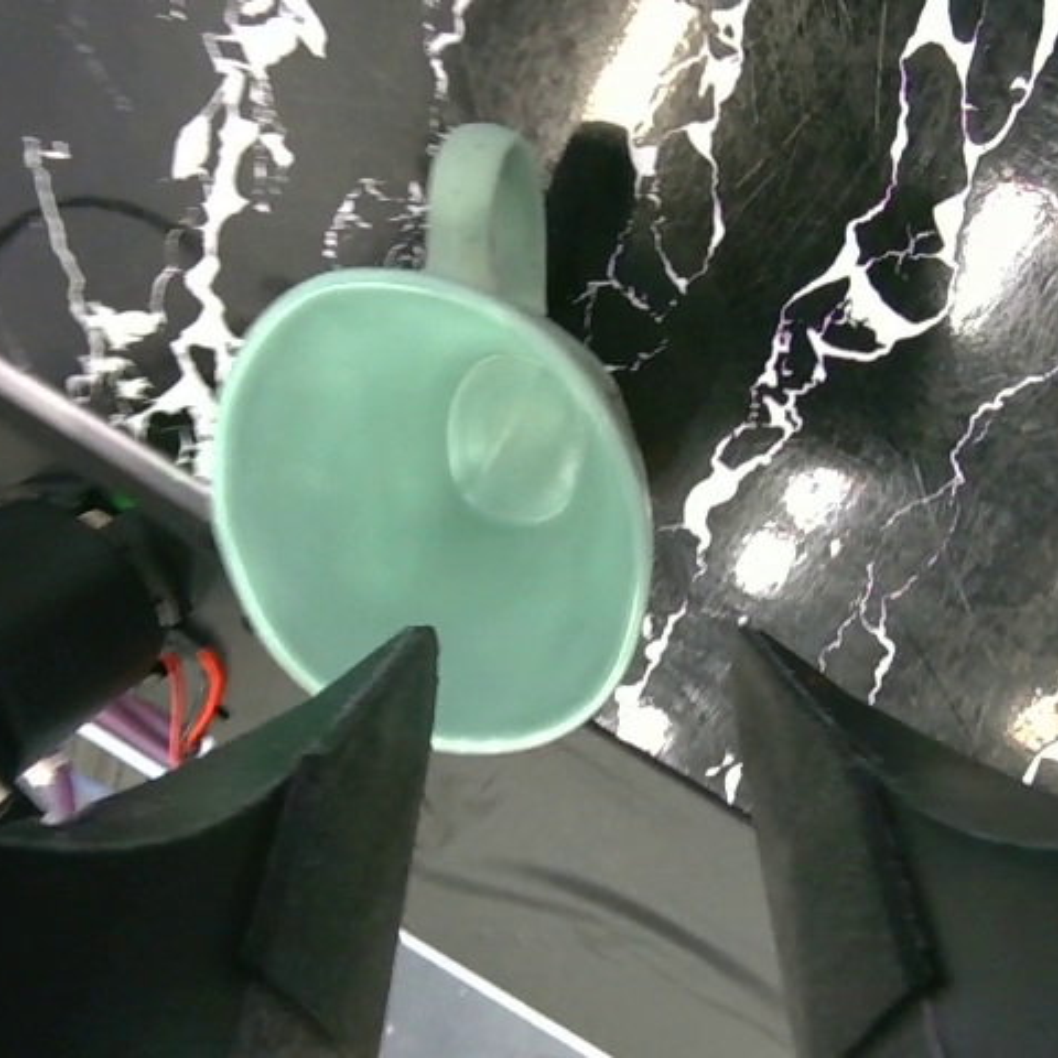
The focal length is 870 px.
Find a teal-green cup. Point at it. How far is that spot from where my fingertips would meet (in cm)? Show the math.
Where the fingertips would meet: at (582, 651), depth: about 14.9 cm
Teal-green cup: at (433, 532), depth: about 20.2 cm
Forward = object depth - fingertip depth = 20.2 - 14.9 = 5.3 cm
Right of the fingertips: about -3.6 cm
Down from the fingertips: about -2.1 cm
Total distance = sqrt(forward^2 + right^2 + down^2) = sqrt(5.3^2 + (-3.6)^2 + (-2.1)^2) = 6.7 cm
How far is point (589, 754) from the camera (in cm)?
24.4
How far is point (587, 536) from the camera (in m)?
0.193
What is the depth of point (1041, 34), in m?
0.150
